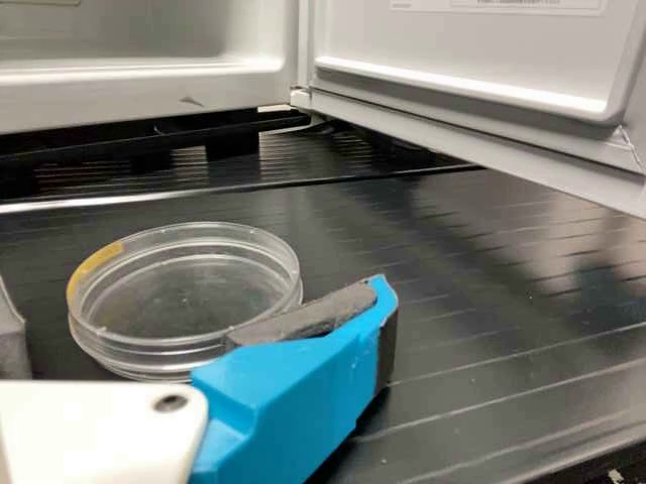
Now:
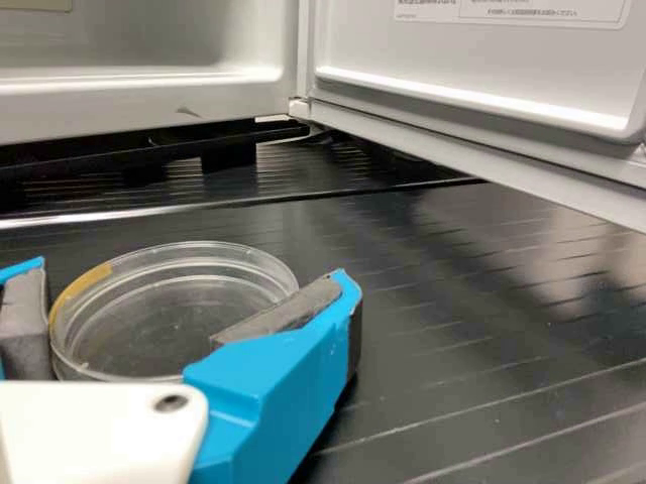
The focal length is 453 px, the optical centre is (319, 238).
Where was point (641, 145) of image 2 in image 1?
[619, 127]
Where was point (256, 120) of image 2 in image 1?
[259, 110]
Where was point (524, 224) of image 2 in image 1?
[516, 207]
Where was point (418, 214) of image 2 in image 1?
[416, 199]
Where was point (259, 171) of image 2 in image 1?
[262, 159]
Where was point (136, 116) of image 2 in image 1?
[143, 105]
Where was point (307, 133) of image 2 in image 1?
[308, 123]
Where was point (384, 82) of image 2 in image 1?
[381, 71]
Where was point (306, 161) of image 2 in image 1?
[307, 150]
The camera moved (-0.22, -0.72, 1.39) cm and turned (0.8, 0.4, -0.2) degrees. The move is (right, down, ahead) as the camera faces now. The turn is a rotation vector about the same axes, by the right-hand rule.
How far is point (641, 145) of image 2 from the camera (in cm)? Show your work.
In image 1: (619, 127)
Lens distortion: small
Without the rotation = (619, 127) rotated by (-0.8, -0.4, 0.2) degrees = (614, 135)
Parallax in x = 614 - 641 = -27 px
Pixels from centre = 614 - 319 = 295 px
Depth = (focal length * move right - pixels from centre * move ahead) / parallax = (453 * (-0.22) - 295 * 1.39) / (-27) = (-99.66 - 410.05) / (-27) = -509.71 / (-27) = 18.9 cm
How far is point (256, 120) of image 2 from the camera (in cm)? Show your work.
In image 1: (259, 110)
Lens distortion: small
Without the rotation = (259, 110) rotated by (-0.8, -0.4, 0.2) degrees = (256, 116)
Parallax in y = 116 - 120 = -4 px, too small to triangulate
Depth by eye ≈ 44.3 cm
